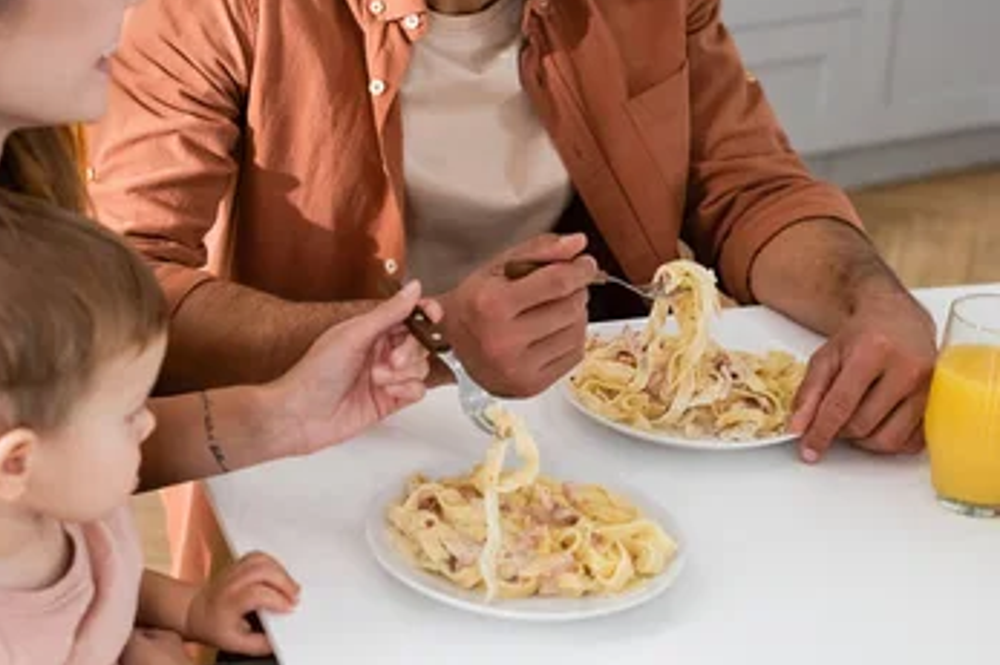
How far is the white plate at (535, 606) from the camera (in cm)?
138.1
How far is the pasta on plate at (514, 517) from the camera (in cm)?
143.9
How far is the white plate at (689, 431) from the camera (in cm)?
185.4
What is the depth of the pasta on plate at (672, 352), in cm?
167.1
